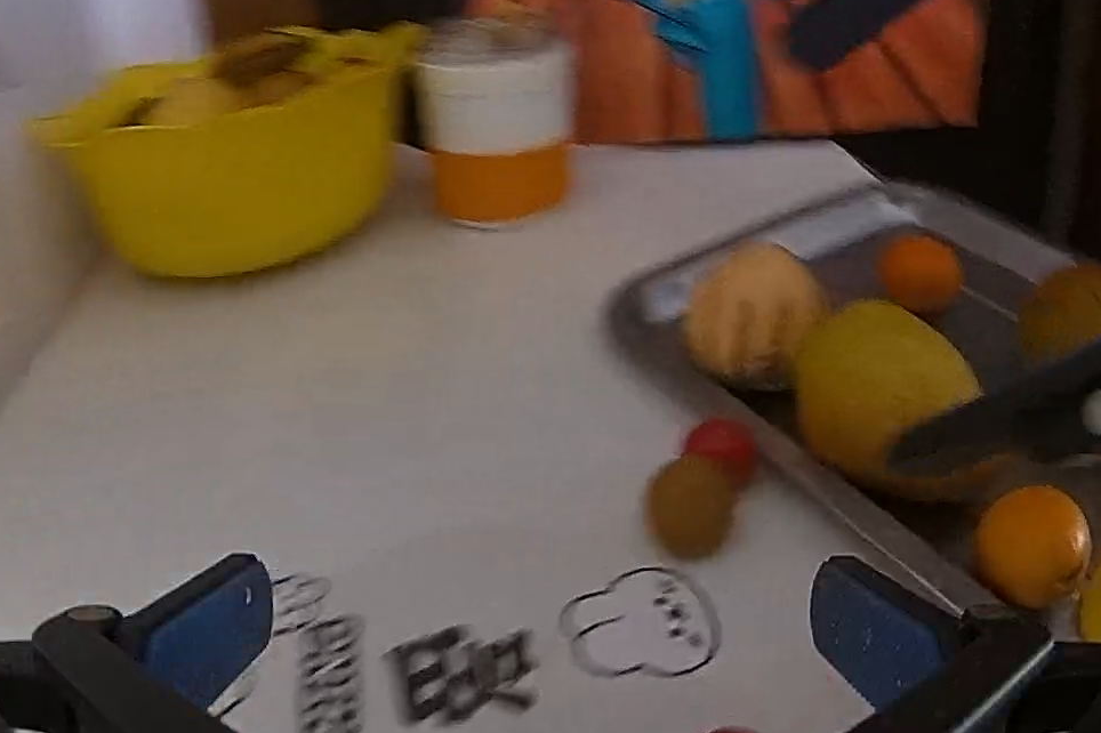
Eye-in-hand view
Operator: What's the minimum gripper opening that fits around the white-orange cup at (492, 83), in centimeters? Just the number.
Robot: 7.8
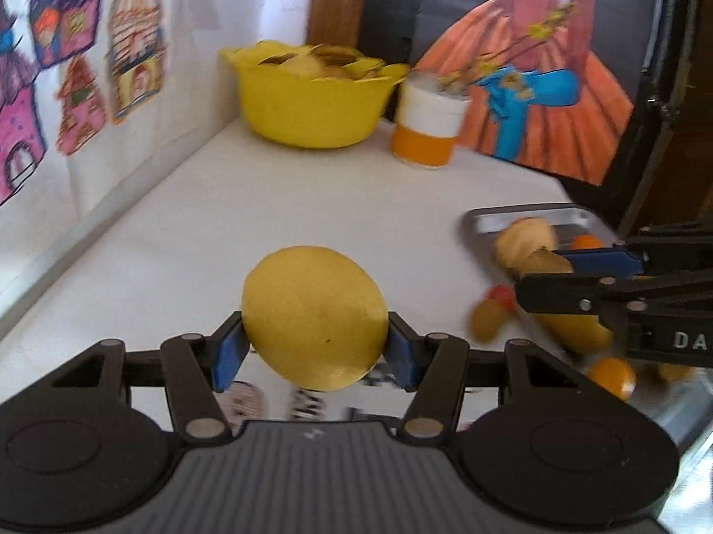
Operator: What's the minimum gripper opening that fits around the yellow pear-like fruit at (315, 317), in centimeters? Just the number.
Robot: 5.5
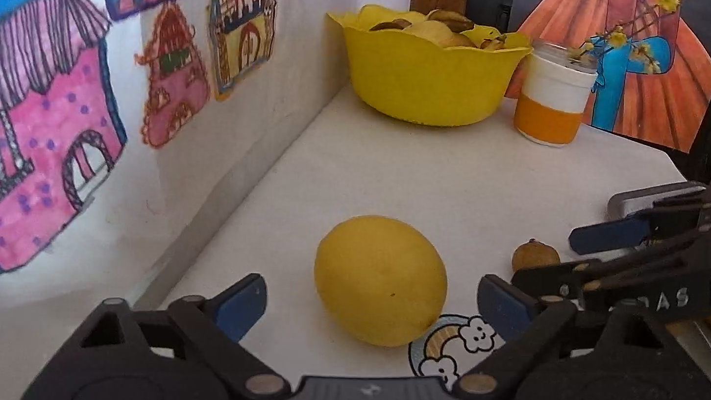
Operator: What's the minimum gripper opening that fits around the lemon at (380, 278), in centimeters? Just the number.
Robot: 5.6
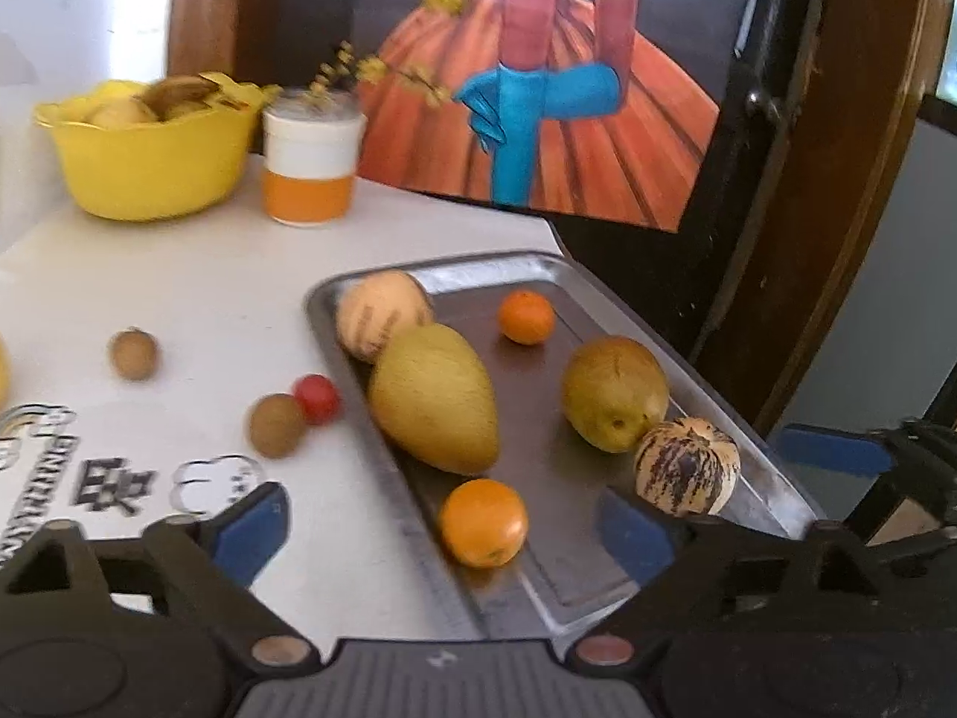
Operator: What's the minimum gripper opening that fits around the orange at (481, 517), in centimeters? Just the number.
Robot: 3.4
